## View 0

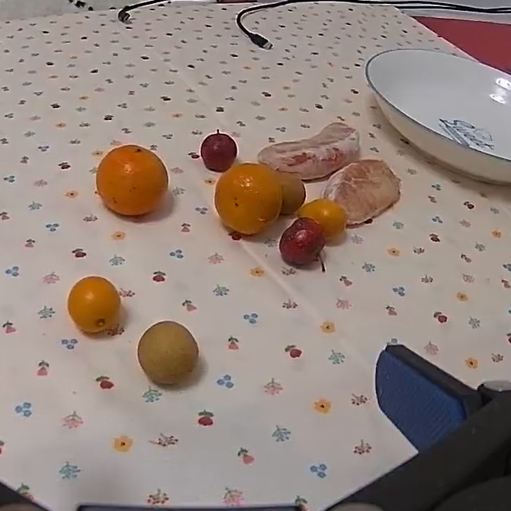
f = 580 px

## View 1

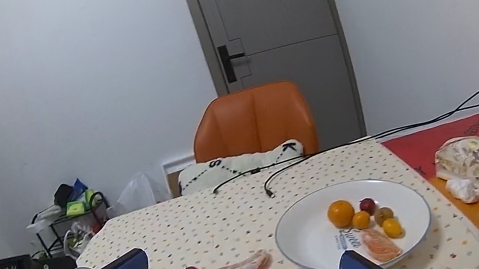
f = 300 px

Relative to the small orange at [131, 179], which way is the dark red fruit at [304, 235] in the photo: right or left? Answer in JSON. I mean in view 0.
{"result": "right"}
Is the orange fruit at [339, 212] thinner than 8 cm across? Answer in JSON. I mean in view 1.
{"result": true}
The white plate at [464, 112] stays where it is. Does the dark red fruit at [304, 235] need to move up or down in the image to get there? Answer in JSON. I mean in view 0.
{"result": "up"}
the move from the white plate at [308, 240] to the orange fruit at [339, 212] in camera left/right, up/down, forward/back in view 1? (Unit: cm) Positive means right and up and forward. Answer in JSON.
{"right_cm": 4.2, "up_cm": 3.9, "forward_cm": -0.8}
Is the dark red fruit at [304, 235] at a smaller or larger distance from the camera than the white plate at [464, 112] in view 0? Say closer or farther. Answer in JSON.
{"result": "closer"}
